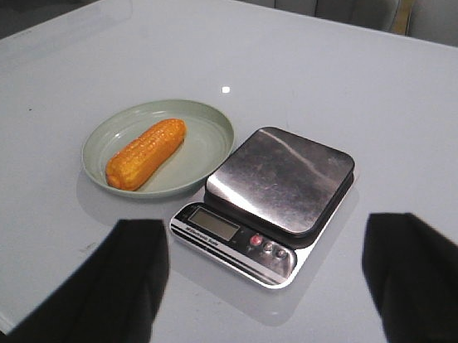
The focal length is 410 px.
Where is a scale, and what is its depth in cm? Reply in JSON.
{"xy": [274, 195], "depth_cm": 43.6}
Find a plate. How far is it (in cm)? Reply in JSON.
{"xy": [206, 147], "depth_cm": 55.3}
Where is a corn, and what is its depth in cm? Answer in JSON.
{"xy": [129, 169], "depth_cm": 47.3}
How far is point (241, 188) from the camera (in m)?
0.447
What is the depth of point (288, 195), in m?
0.435
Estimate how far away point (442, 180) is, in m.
0.505
